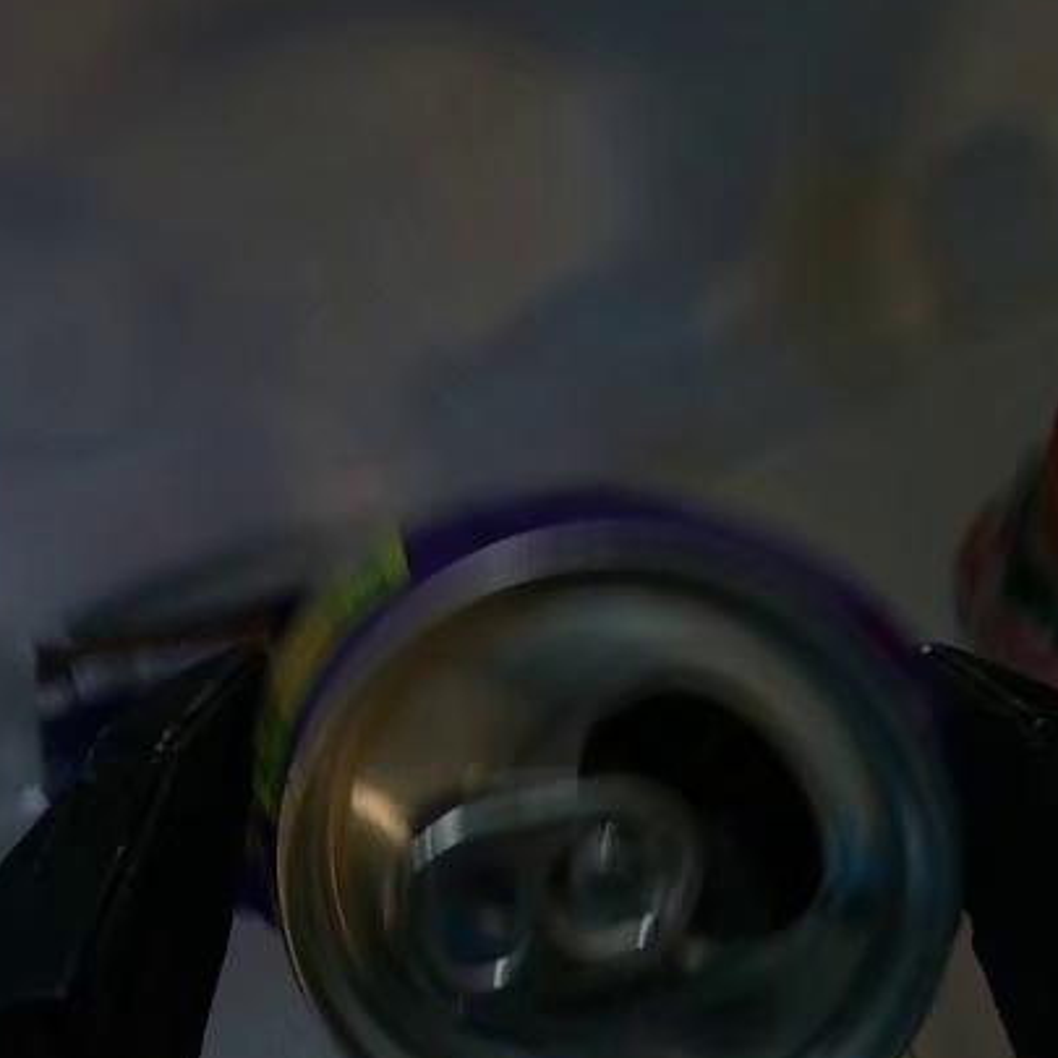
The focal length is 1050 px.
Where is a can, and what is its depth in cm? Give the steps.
Location: (604, 803)
Edges: (265, 835), (954, 835)
Apparent span = 954 - 265 = 689 px
Real span ~ 5.9 cm
Distance from the camera = focal length * real span / apparent span = 1050 * 5.9 / 689 = 9.0 cm
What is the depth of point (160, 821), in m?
0.078
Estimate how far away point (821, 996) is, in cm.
8.6
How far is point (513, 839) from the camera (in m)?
0.087
